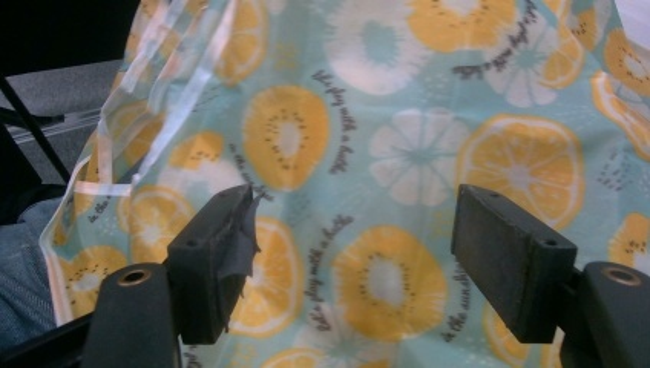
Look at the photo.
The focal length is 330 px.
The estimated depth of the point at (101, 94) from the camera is 1.051 meters.
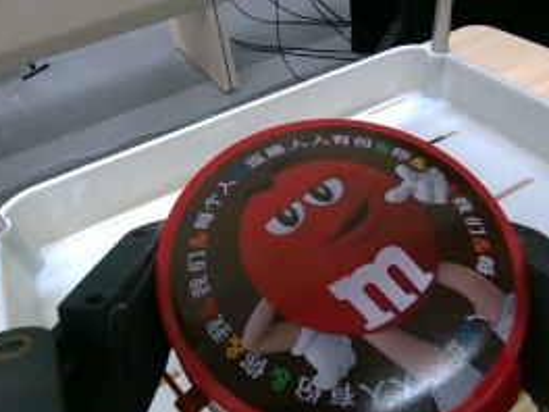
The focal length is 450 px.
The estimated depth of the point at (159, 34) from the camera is 2.279 meters.
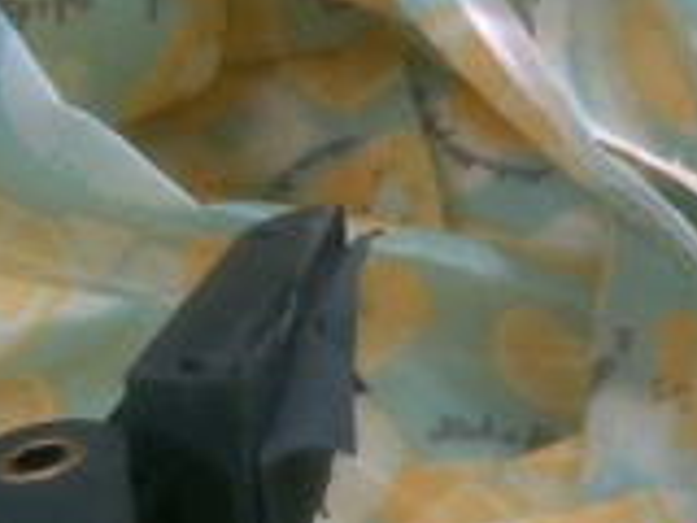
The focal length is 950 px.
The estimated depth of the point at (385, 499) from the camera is 0.165 meters.
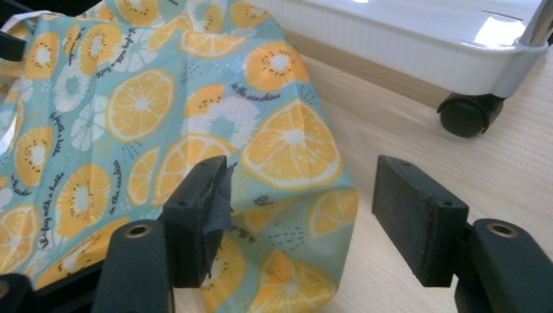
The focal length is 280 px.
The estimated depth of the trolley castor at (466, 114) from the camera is 0.205 meters.
